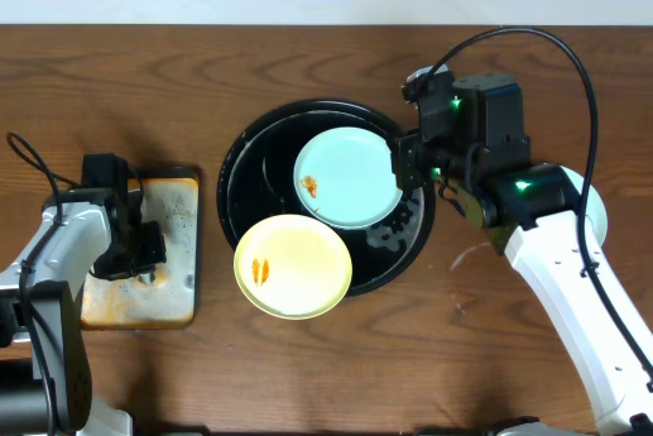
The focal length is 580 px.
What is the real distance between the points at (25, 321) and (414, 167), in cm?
44.3
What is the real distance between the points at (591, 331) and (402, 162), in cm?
28.4
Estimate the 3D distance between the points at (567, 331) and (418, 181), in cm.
25.9
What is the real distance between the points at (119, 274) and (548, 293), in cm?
57.0
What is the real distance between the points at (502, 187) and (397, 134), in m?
0.21
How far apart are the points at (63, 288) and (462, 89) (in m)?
0.41
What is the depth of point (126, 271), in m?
0.83
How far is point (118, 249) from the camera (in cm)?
74.9
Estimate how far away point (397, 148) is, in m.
0.66
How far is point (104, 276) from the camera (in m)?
0.83
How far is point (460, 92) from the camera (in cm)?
55.6
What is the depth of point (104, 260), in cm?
83.1
